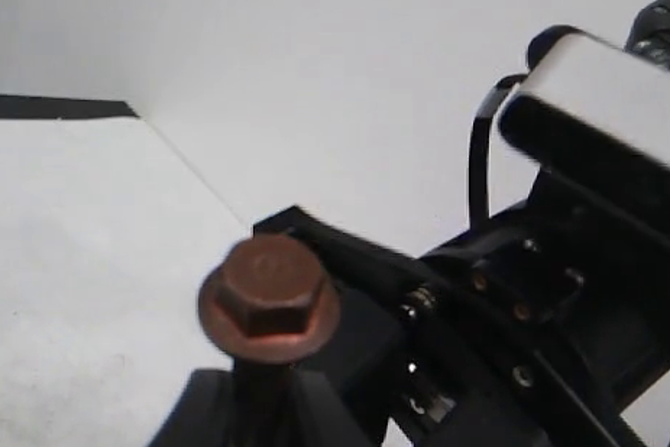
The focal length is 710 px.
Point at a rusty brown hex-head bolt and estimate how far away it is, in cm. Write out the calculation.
Pixel: (268, 303)
Endpoints: (228, 354), (314, 254)
Apparent span = sqrt((314 - 228)^2 + (354 - 254)^2) = 132 px
Actual span: about 1.8 cm
Depth = focal length * actual span / apparent span = 710 * 1.8 / 132 = 9.7 cm
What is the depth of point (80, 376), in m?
0.542
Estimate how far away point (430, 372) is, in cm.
18.7
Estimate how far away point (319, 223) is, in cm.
22.5
